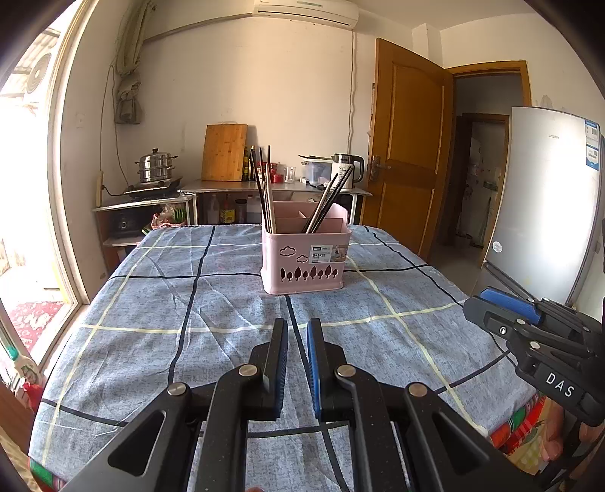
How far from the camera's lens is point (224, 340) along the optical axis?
0.946 feet

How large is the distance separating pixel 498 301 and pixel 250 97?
73.45 inches

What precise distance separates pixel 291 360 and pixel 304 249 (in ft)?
0.595

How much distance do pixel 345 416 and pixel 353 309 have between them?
31.9cm

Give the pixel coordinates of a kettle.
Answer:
[339,170]

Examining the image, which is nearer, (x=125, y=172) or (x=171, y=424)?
(x=171, y=424)

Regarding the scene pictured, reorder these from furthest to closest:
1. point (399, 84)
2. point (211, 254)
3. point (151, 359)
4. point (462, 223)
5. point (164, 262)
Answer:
point (462, 223) > point (399, 84) > point (211, 254) > point (164, 262) > point (151, 359)

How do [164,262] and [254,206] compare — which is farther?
[254,206]

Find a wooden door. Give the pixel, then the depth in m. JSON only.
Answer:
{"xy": [408, 151], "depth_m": 1.450}

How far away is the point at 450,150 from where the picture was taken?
151.6cm

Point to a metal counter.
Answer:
(272, 187)

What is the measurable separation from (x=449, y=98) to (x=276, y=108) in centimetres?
144.7

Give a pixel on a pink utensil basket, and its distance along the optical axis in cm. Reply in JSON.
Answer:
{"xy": [304, 261], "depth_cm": 39.2}

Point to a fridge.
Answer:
(548, 212)

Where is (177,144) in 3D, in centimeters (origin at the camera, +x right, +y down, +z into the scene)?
(-92.6, -91.9, 141.9)

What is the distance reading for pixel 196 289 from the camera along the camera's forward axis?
384 millimetres

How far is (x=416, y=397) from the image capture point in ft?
0.199

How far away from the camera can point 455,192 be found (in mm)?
2646

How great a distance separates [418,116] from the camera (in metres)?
1.321

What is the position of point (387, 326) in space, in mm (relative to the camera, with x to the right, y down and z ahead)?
(135, 96, 334)

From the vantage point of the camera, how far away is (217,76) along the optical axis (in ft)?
4.068

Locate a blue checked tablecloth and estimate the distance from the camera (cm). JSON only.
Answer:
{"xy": [170, 303], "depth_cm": 34.3}

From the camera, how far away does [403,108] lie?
4.203 ft
